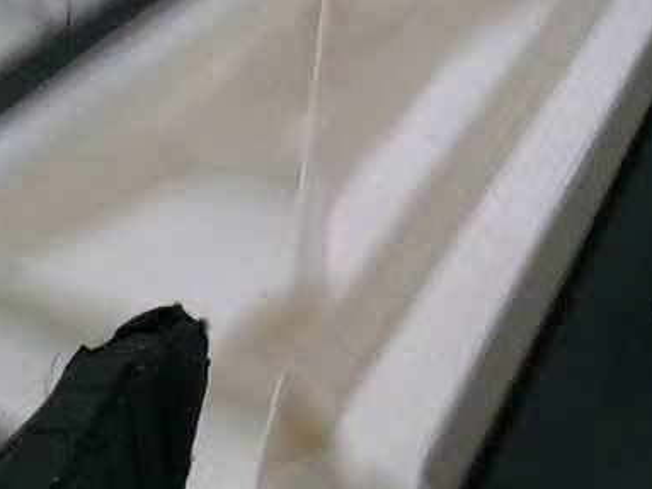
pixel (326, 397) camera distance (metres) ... 0.217
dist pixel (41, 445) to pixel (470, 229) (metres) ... 0.205
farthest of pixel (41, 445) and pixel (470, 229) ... pixel (470, 229)
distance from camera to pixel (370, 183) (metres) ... 0.316
